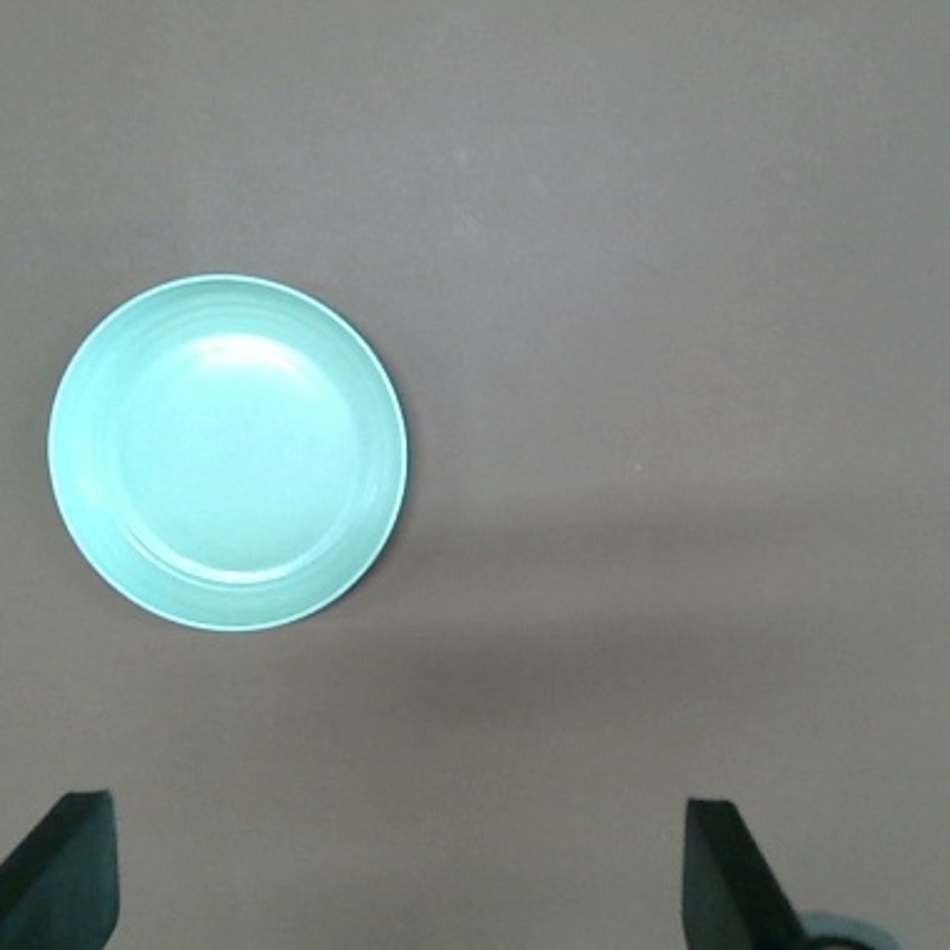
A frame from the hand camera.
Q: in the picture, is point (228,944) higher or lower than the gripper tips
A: lower
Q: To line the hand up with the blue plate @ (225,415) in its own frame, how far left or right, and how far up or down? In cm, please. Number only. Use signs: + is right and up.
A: (-12.7, 4.4)
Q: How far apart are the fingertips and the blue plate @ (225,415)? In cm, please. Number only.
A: 41.9
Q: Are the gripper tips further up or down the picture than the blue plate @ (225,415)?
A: down
